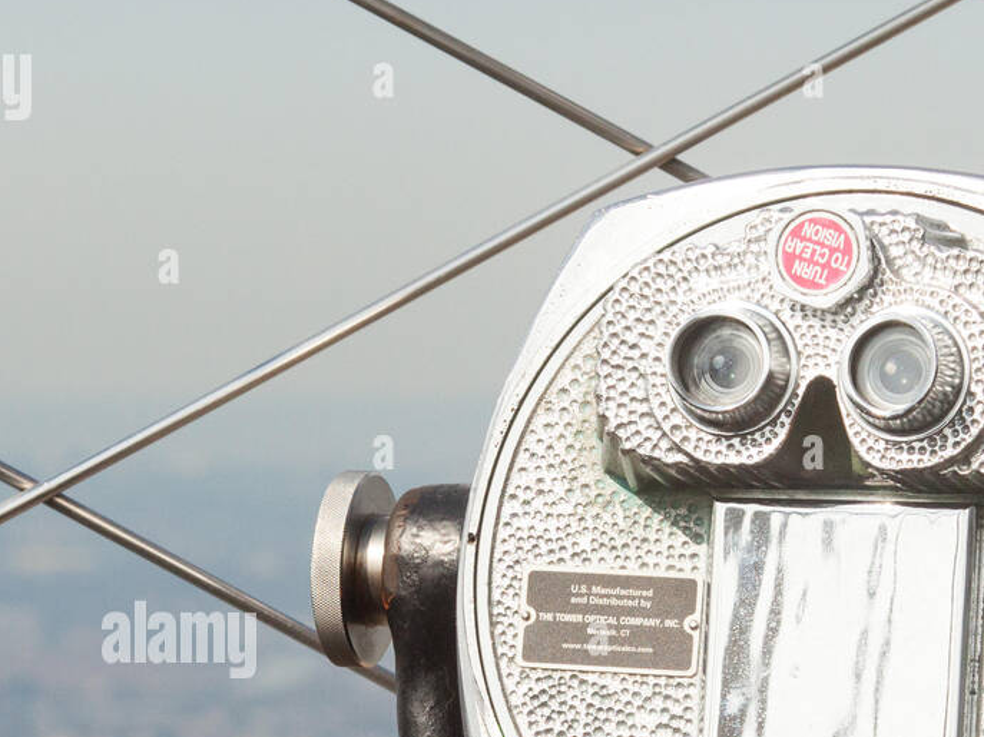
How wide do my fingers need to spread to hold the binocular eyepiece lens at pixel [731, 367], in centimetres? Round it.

I'd put it at 5 centimetres.

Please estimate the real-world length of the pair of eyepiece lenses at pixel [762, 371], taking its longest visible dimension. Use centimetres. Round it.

Maybe 11 centimetres.

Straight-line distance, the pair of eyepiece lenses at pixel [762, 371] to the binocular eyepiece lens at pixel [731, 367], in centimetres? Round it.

They're about 2 centimetres apart.

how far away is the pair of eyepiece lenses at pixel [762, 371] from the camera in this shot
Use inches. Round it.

Estimated at 63 inches.

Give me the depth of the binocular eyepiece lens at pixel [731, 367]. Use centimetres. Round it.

The camera is 162 centimetres from the binocular eyepiece lens at pixel [731, 367].

